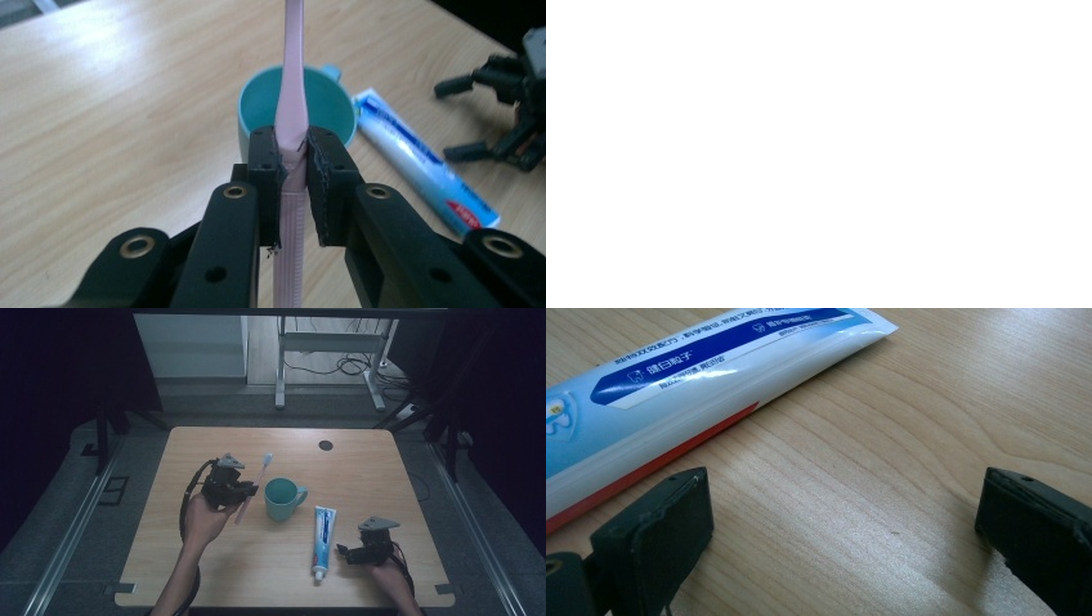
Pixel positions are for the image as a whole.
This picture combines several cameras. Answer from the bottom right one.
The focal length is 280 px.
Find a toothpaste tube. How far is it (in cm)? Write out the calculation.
Location: (675, 378)
Edge pixels: (667, 338), (721, 430)
Size in pixels = √((721 − 667)² + (430 − 338)²) = 107 px
True size ≈ 3.7 cm
Distance from the camera = focal length × true size ÷ size in pixels = 280 × 3.7 ÷ 107 = 9.7 cm
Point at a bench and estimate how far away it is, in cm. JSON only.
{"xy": [905, 423], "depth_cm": 11.7}
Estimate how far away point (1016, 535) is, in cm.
7.0
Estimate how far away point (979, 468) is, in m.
0.108
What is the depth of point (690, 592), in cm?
9.0
